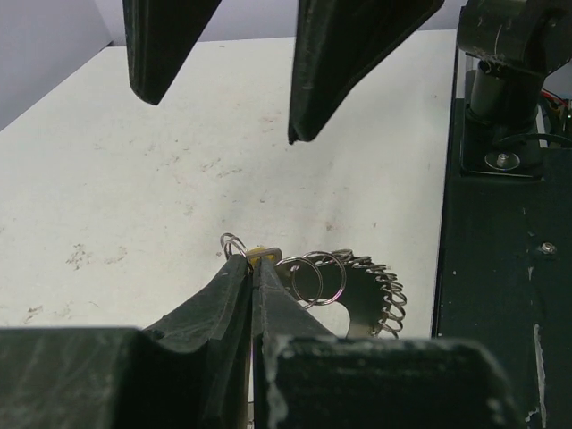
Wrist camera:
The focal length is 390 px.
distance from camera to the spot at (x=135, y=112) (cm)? Roughly 60.2 centimeters
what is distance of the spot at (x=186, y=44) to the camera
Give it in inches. Roughly 6.7 inches
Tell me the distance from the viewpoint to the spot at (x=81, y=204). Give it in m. Roughly 0.461 meters
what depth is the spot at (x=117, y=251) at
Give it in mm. Roughly 395 millimeters
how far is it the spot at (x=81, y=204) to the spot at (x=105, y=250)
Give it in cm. Roughly 10.0 centimeters
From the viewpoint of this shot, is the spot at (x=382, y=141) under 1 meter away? Yes
